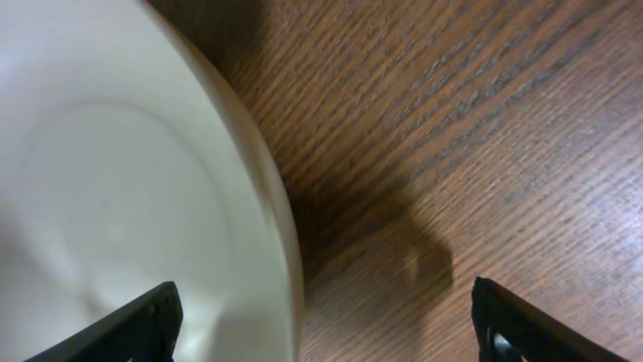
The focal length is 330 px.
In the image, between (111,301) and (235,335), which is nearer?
(235,335)

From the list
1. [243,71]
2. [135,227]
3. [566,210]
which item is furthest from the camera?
[135,227]

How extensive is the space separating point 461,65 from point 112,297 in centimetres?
17.3

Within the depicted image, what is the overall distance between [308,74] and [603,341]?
0.123 metres

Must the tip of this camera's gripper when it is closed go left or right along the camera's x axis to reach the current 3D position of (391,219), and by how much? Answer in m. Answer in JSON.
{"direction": "right", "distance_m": 0.025}

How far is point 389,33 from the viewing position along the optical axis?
0.331ft

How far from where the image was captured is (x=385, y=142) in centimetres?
10.6

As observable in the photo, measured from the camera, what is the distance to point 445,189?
0.104 metres

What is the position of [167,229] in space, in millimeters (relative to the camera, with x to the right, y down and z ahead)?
(-62, 21, 134)

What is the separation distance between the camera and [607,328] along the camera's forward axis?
3.82 inches

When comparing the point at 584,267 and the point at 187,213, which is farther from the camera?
the point at 187,213

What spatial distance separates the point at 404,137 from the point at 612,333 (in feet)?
0.280

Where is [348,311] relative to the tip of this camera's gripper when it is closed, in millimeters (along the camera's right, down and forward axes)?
(11, 14, 25)

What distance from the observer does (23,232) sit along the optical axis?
0.513 feet

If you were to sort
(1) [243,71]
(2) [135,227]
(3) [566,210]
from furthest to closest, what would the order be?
(2) [135,227]
(1) [243,71]
(3) [566,210]

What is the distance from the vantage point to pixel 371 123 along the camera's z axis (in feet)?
0.350

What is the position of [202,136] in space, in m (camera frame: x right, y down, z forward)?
(-0.042, -0.016, 0.117)

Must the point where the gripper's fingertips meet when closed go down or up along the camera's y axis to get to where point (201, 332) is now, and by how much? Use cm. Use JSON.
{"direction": "down", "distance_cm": 3.0}

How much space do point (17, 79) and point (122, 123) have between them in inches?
2.00

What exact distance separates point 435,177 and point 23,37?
16.4cm

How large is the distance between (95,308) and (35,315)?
3.7 cm

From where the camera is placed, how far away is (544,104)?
0.092 meters

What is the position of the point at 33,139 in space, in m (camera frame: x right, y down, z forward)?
(-0.125, -0.018, 0.142)

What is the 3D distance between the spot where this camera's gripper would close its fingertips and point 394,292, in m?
0.033

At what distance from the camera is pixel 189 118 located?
0.384ft

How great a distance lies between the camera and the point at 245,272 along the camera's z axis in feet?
0.407
